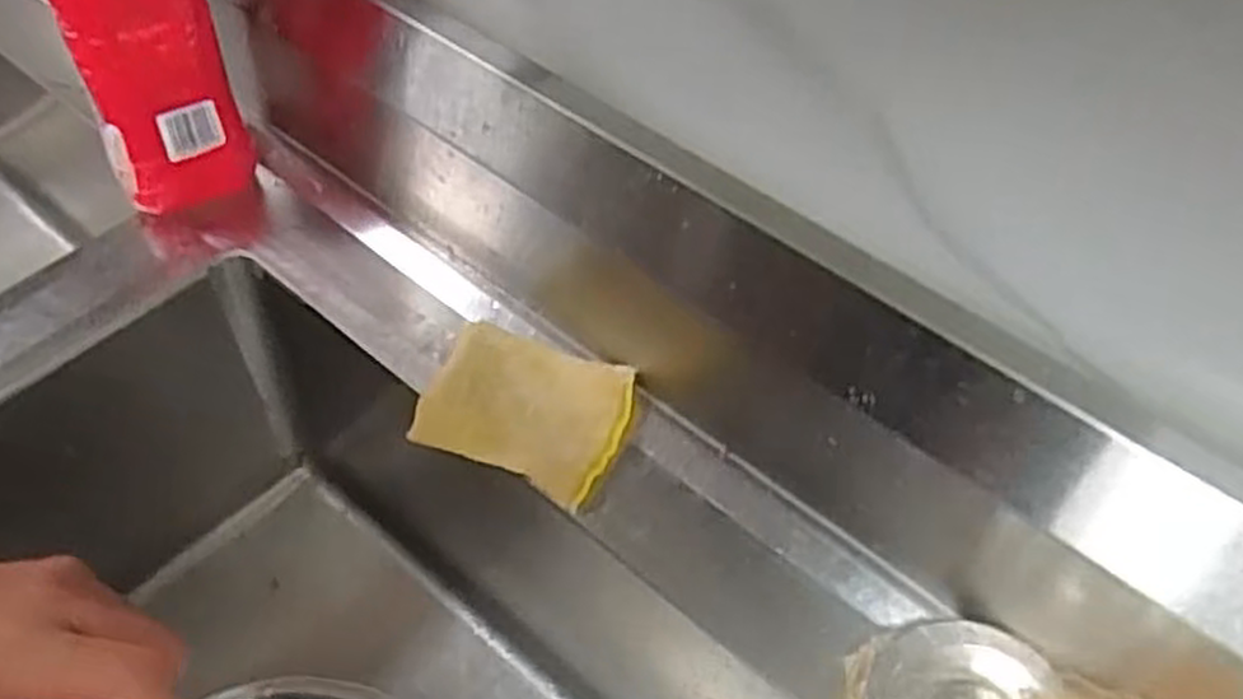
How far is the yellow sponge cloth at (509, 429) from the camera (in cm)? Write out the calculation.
Edge pixels: (436, 370), (621, 453)
Real size ≈ 10.6 cm
Apparent size = √((621 − 436)² + (453 − 370)²) = 203 px
Focal length ≈ 970 px
Distance = focal length × real size / apparent size = 970 × 10.6 / 203 = 50.7 cm
